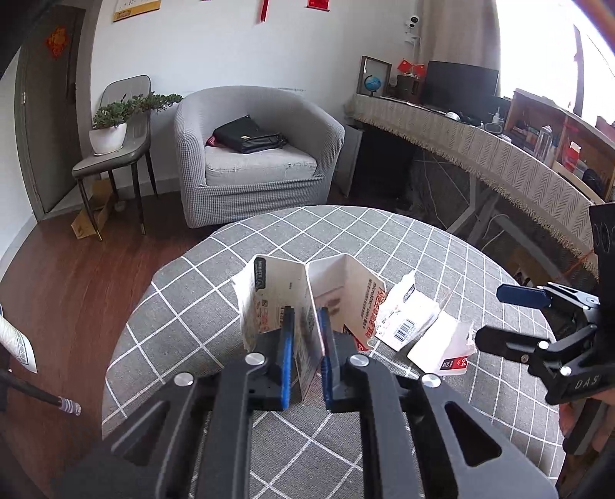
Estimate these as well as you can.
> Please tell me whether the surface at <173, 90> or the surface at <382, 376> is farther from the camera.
the surface at <173, 90>
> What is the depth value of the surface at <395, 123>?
104.5cm
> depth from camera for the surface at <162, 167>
122.9cm
